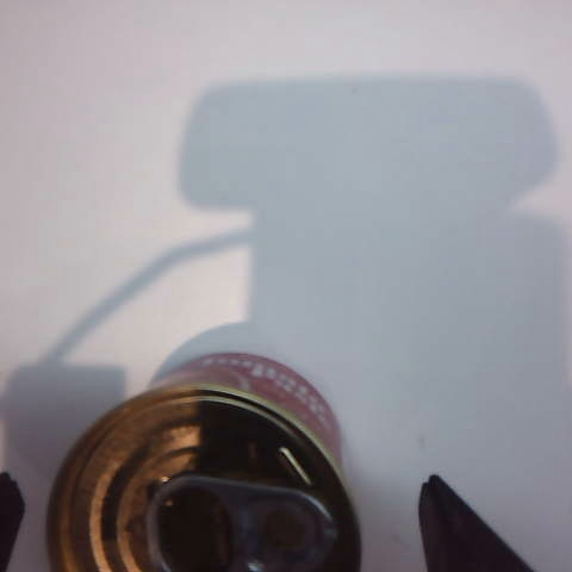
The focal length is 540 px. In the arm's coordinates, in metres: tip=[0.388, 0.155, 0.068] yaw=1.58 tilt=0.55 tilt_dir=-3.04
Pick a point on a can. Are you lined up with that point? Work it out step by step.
Can: pixel (212, 471)
Spot straight below the gripper: (223, 495)
Gap right in the image ≈ -0.001 m
Gap up in the image ≈ 0.005 m
Image right, in the arm's axes = (cos(yaw), sin(yaw)) = (cos(1.58), sin(1.58)) = (-0.009, 1.000)
Image up, in the arm's axes = (-sin(yaw), cos(yaw)) = (-1.000, -0.009)
Move = gap right × image right + gap up × image up = -0.001 × (-0.009, 1.000) + 0.005 × (-1.000, -0.009) = (-0.005, -0.001) m
New position = tip + move = (0.388, 0.155) + (-0.005, -0.001) = (0.383, 0.154) m
Length of the move = √((-0.005)² + (-0.001)²) = 0.005 m
Lined up (within 0.02 m)? 0.005 < 0.02, so yes
